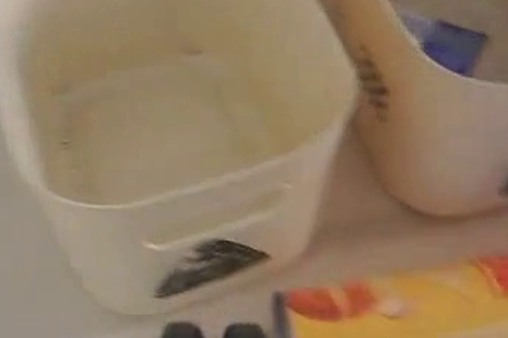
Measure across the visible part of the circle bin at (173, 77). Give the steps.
Real span ≈ 19.7 cm
Edges: (14, 159), (326, 19)
Span in pixels = √((326 - 14)² + (159 - 19)²) = 342 px
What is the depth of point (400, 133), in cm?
47.9
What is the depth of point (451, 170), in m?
0.470
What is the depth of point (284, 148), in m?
0.546
